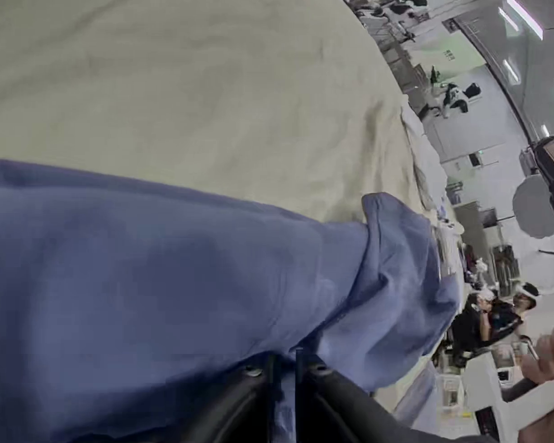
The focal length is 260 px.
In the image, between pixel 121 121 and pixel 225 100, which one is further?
pixel 225 100

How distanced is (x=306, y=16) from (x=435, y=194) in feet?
1.364

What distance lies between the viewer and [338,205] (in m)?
0.193

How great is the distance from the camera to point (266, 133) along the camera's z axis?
6.22 inches

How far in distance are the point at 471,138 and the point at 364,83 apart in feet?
16.124

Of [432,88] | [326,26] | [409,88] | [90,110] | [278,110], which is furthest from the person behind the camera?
[409,88]

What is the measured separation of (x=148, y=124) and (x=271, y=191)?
7.8cm

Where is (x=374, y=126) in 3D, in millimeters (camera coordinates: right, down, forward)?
(133, -132, 326)

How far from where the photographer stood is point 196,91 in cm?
12.1

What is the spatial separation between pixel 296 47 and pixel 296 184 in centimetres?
15.9

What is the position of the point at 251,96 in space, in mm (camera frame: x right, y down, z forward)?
(-17, -80, 153)

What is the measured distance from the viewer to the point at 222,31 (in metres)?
0.145

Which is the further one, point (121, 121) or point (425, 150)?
point (425, 150)

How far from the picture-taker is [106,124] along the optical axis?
0.274ft

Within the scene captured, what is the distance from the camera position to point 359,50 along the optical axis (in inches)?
17.43

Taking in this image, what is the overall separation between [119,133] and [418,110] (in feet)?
15.591

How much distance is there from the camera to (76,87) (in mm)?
73

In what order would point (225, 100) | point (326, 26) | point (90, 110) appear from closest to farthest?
point (90, 110)
point (225, 100)
point (326, 26)

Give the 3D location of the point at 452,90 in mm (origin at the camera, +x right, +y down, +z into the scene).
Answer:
(2574, -2004, 2942)

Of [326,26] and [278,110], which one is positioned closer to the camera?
[278,110]

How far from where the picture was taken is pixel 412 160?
17.92 inches

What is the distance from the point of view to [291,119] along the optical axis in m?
0.182

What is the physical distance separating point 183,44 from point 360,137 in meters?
0.213
